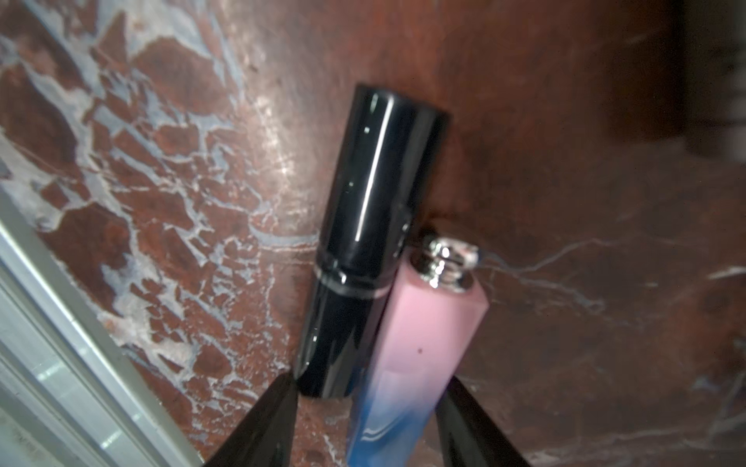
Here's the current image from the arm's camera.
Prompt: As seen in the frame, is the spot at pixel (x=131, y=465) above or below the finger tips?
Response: below

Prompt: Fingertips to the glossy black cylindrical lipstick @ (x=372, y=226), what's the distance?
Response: 2.6 inches

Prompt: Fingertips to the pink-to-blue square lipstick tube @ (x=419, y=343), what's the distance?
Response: 1.7 inches

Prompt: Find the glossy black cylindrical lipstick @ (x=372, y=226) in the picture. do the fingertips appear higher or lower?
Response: lower

